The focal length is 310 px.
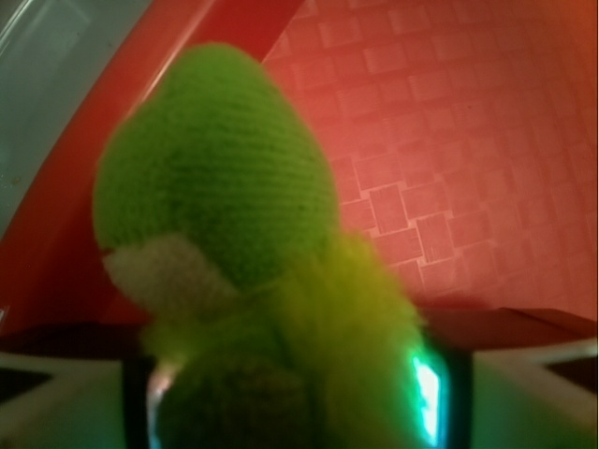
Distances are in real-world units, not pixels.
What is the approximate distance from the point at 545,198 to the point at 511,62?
0.049 metres

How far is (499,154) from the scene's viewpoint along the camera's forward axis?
3.89 inches

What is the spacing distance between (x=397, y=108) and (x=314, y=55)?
31mm

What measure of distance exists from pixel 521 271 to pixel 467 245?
2.2 cm

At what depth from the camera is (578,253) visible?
10.0 cm

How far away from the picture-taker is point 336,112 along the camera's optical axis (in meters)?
0.095

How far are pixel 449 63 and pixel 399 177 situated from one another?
1.72 inches

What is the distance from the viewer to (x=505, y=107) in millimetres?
99

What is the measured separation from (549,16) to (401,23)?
6.4cm

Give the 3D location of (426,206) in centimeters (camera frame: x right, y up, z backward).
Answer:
(4.5, 0.7, -9.6)

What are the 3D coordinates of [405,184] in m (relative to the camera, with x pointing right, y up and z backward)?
(0.038, 0.014, -0.096)

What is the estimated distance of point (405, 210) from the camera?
0.315 ft

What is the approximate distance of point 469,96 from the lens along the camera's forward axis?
9.9 centimetres

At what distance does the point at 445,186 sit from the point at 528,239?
35 millimetres

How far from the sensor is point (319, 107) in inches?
3.73

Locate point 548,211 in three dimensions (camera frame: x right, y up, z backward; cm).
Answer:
(9.1, 0.6, -9.9)

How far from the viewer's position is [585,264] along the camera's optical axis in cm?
10.0

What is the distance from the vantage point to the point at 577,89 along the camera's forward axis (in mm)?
101
